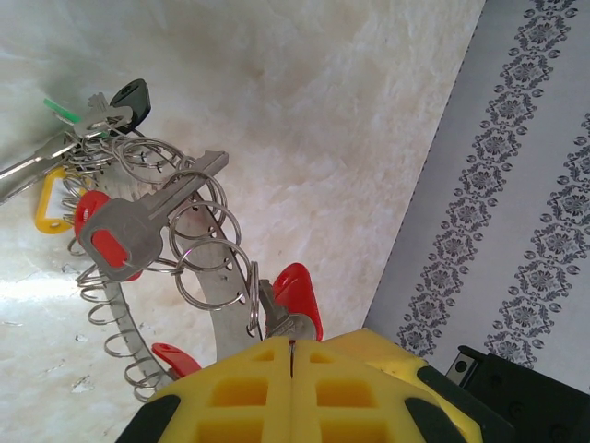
> Pixel (x=326, y=107) vs pixel (x=148, y=292): how much deeper into the scene is the first?
[1] 2.4 cm
[2] 5.3 cm
[3] 7.8 cm
[4] 3.5 cm
[3]
> What distance separates pixel (x=148, y=292) from pixel (x=480, y=423)?
[1] 99.7 cm
[2] 23.5 cm
[3] 205.2 cm
[4] 48.4 cm
[2]
> How far does the camera sit from pixel (x=392, y=165)?
[1] 50.1 cm
[2] 28.0 cm
[1]
